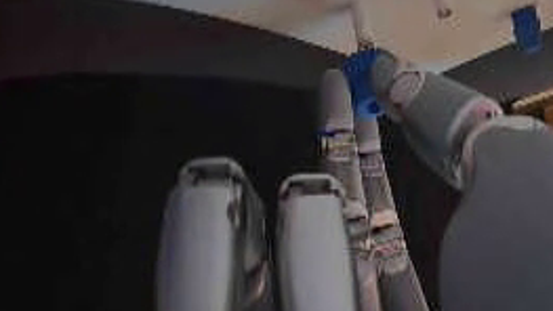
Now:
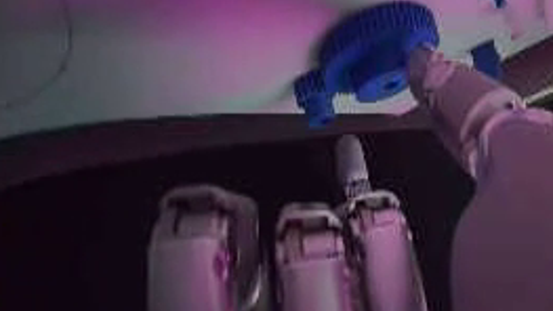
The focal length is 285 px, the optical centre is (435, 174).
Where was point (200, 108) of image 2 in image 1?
[227, 10]
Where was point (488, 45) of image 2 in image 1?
[531, 10]
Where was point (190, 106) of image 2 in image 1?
[217, 2]
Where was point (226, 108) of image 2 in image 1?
[256, 18]
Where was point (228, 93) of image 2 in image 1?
out of view
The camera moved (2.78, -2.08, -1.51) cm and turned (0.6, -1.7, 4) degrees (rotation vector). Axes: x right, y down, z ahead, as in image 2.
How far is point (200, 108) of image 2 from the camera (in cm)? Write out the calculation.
Match in image 1: (227, 10)
Lens distortion: too large to triangulate
Depth by eye ~ 10.8 cm
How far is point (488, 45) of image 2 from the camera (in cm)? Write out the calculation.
Match in image 1: (531, 10)
Lens distortion: too large to triangulate
Depth by eye ~ 19.5 cm
